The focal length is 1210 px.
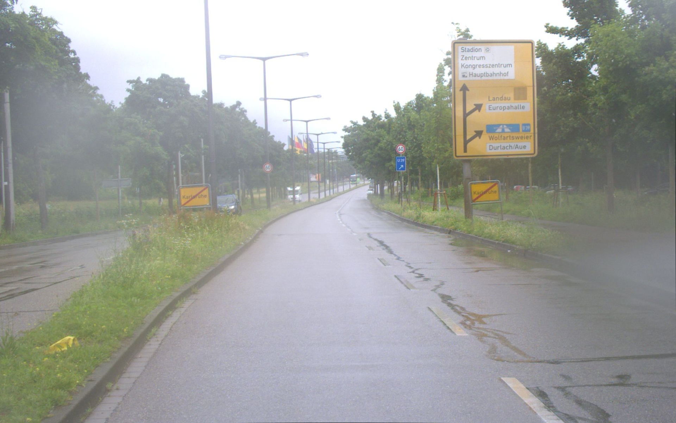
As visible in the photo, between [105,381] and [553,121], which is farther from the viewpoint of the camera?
[553,121]

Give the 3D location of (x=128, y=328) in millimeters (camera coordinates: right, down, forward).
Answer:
(-1958, 1131, 11393)

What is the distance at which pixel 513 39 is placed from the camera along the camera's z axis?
4371 cm

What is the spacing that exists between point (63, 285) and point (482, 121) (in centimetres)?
2581

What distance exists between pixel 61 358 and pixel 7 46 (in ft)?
108

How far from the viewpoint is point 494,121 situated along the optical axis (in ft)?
143

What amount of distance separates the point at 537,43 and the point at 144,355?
114ft

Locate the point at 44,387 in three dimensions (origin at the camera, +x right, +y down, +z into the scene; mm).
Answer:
(-2002, 1230, 8292)

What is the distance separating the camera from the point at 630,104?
41581 millimetres

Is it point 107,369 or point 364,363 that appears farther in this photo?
point 364,363

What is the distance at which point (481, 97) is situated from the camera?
143 ft

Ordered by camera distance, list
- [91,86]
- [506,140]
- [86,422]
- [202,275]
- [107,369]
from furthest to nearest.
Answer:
[91,86]
[506,140]
[202,275]
[107,369]
[86,422]

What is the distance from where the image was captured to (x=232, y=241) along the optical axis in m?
28.8

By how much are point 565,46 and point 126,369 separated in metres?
37.7

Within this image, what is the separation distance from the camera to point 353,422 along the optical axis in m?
7.88

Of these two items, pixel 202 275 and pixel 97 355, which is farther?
pixel 202 275

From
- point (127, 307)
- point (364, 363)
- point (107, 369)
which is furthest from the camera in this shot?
point (127, 307)

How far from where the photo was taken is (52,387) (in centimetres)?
822

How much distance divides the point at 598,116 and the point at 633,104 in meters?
2.72

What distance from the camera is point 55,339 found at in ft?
35.9

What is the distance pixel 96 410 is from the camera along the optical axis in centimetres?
806

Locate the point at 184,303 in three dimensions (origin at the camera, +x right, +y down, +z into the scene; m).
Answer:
(-1.97, 1.24, 15.75)

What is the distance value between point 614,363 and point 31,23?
34.9 m
